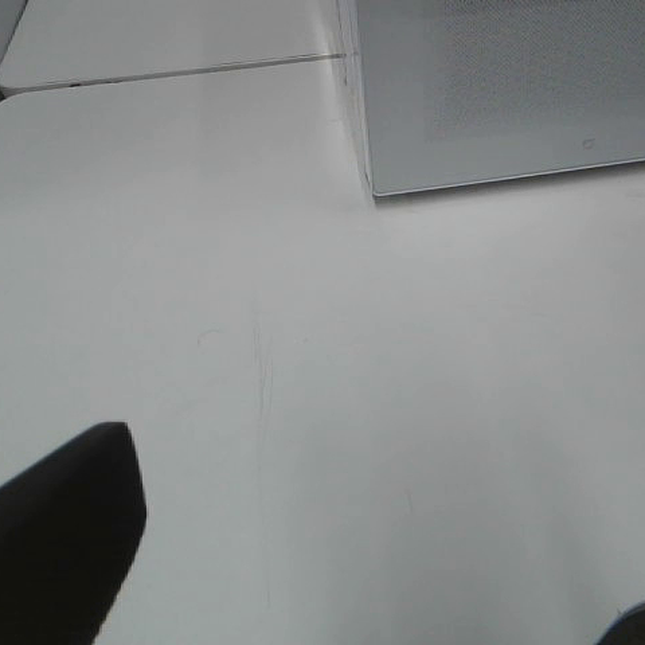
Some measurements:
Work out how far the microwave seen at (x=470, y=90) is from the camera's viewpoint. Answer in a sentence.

The distance from the camera to the microwave is 46.2 centimeters.

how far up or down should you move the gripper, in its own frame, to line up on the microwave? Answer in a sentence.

The vertical component of the microwave's offset from the gripper axis, in the wrist image, is 4.0 centimeters up.

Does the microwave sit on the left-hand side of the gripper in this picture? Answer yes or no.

No

